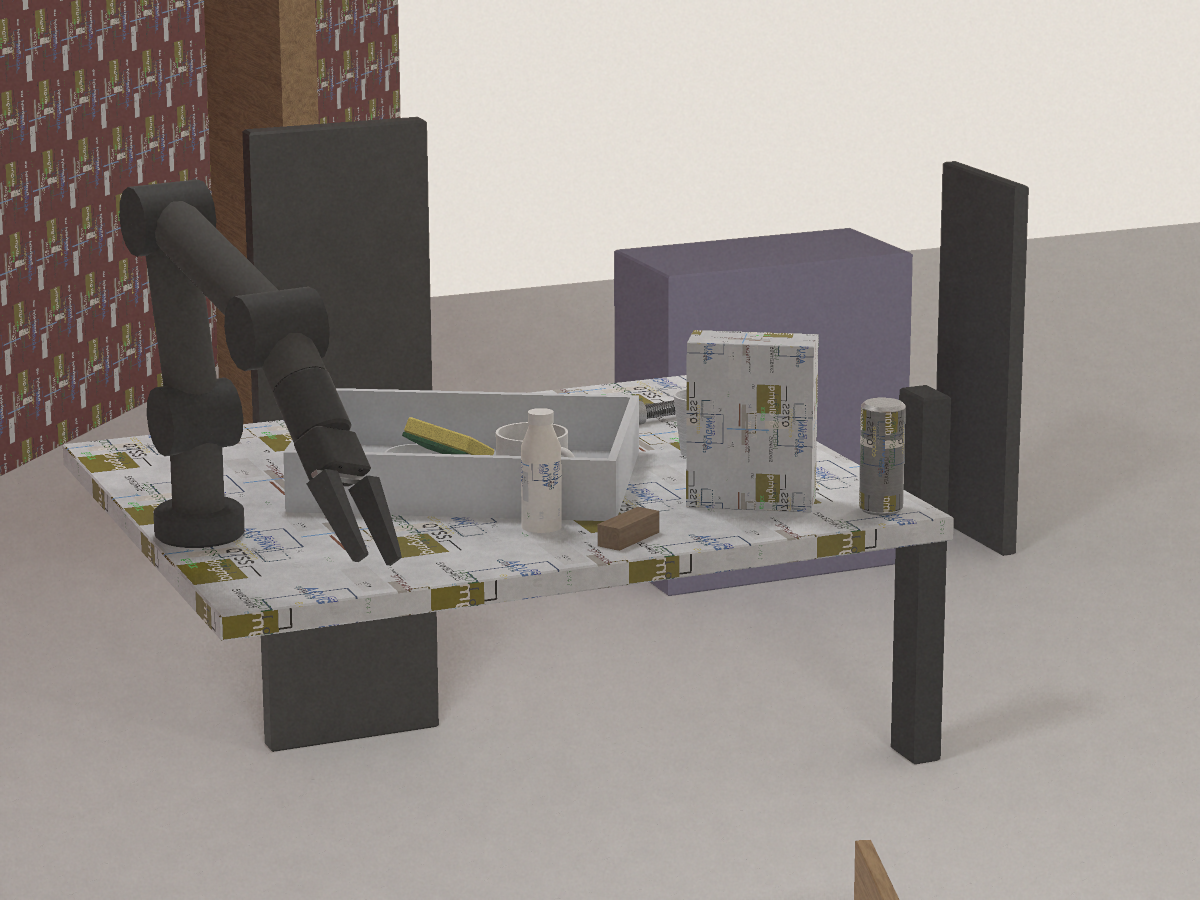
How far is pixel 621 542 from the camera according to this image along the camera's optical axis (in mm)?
3516

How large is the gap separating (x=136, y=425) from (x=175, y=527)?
3687 millimetres

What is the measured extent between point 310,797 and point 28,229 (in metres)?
2.231

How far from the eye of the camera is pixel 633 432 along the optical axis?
3.826 m

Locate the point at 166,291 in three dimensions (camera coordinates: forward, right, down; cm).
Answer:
(349.9, -49.8, -18.2)

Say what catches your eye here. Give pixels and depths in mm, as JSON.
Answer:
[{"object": "box", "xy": [751, 420], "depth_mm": 3635}, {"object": "bottle", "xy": [541, 474], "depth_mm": 3562}]

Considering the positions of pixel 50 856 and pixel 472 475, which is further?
pixel 50 856

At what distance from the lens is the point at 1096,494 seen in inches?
259.70

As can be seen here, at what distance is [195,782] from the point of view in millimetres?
5042

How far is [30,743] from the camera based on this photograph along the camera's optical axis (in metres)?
5.213

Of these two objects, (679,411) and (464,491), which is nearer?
(464,491)

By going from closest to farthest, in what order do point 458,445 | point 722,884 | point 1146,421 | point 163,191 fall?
point 163,191, point 458,445, point 722,884, point 1146,421

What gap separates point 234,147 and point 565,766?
1.836m

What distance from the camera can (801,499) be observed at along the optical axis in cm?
365.2

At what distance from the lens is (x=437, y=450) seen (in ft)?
12.369

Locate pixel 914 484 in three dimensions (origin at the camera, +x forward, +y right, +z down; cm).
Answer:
(498.6, 51.5, 5.7)

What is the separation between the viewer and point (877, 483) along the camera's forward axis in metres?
3.629

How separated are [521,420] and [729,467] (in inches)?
14.30
